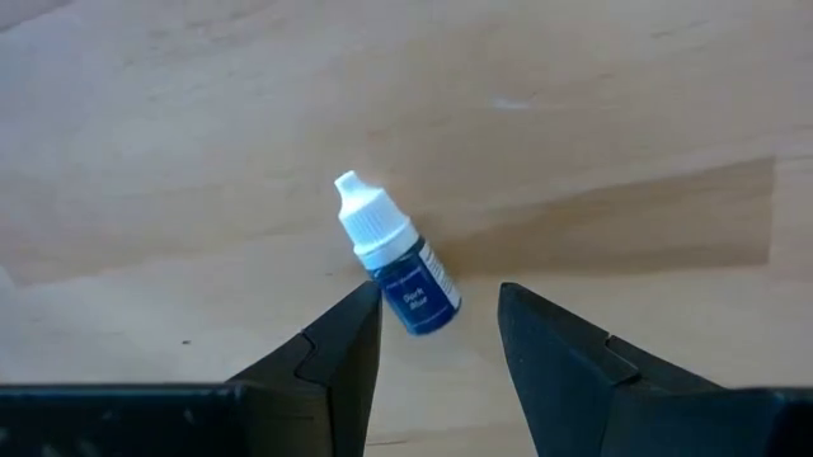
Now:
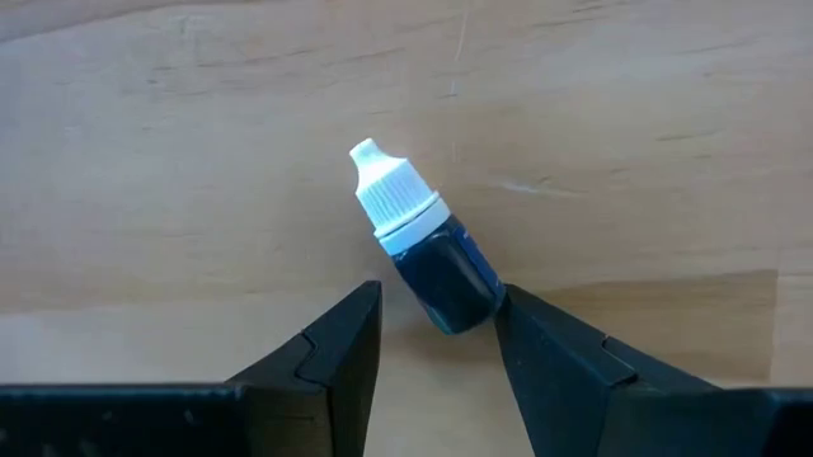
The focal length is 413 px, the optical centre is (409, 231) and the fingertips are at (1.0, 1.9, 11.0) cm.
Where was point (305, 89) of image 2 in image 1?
[296, 33]
